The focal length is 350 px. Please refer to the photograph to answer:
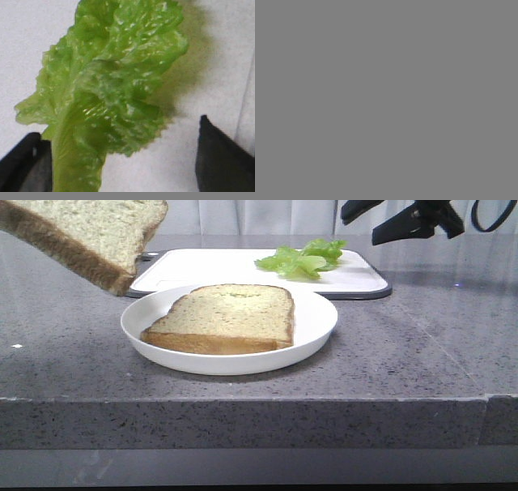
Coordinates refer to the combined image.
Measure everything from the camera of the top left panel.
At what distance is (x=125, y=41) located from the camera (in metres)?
0.18

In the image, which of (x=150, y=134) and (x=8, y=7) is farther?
(x=8, y=7)

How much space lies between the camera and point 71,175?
0.641 ft

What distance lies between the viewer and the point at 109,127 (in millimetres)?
198

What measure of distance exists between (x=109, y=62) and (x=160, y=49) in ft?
0.09

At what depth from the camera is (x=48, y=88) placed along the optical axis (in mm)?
230

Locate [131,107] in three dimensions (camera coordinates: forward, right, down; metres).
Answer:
(0.169, 0.002, 0.006)

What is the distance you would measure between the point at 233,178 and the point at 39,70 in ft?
0.63

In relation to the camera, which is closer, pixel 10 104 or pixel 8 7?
pixel 10 104

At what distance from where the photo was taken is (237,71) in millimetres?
168

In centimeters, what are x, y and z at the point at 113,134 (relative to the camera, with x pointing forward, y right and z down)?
(19.7, -0.8, 2.1)

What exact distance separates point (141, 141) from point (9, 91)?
133 mm

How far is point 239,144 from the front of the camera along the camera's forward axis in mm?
159

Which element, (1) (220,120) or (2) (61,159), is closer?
(1) (220,120)

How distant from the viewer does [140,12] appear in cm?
17.9

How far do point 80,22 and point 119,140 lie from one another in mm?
78

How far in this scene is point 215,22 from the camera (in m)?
0.18
